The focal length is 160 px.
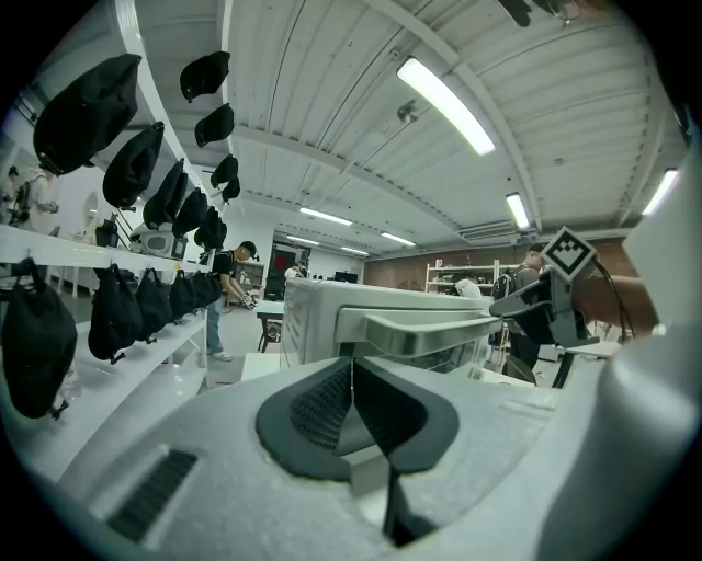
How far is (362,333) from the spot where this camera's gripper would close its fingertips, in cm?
4.1

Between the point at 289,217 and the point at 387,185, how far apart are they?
267.3 centimetres

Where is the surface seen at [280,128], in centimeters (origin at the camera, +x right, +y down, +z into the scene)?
(-91.5, -191.7, 161.9)

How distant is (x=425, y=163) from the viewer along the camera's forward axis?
2037mm

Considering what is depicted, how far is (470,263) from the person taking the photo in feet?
12.597

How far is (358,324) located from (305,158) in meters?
2.585

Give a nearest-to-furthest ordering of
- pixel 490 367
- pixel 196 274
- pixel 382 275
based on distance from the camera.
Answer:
pixel 196 274
pixel 490 367
pixel 382 275

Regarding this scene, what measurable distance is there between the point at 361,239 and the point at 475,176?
3.328 meters

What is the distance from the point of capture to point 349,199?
3423 mm

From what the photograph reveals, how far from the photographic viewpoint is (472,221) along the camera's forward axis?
3355mm

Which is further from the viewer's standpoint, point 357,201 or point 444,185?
point 357,201

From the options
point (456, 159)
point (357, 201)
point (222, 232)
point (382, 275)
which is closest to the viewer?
point (222, 232)

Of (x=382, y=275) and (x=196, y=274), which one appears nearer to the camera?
(x=196, y=274)

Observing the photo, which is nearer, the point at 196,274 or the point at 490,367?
the point at 196,274

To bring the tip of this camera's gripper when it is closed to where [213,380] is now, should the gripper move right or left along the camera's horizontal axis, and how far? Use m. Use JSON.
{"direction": "left", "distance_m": 1.254}

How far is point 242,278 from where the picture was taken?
387.4cm

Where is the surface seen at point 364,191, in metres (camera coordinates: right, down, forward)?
(0.262, -1.662, 3.000)

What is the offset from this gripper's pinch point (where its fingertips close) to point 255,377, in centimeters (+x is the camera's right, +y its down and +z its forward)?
(-25.8, 21.0, 24.8)

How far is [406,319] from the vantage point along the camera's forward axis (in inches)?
7.01

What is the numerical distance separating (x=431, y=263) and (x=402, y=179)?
2814mm

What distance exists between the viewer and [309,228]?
14.654 ft

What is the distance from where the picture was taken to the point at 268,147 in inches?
69.15

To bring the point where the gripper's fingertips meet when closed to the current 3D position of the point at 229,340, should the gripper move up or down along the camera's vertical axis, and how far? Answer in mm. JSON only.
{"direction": "down", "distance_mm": 891}

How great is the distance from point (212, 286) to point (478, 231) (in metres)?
4.932

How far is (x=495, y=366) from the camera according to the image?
2.095m

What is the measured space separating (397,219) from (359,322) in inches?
169.40

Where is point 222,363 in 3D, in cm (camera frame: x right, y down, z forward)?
(-140.9, 94.9, 142.2)
